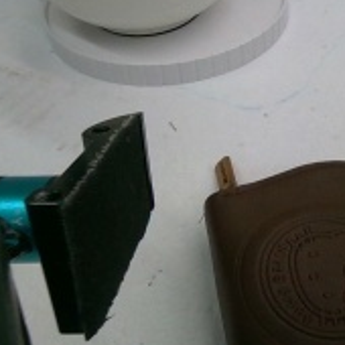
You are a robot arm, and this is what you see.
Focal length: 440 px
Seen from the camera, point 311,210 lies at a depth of 159 mm.
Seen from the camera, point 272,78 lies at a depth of 259 mm.
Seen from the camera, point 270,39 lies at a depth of 279 mm.
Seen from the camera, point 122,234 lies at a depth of 103 mm.
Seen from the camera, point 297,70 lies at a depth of 261 mm.
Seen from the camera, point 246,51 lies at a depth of 269 mm.
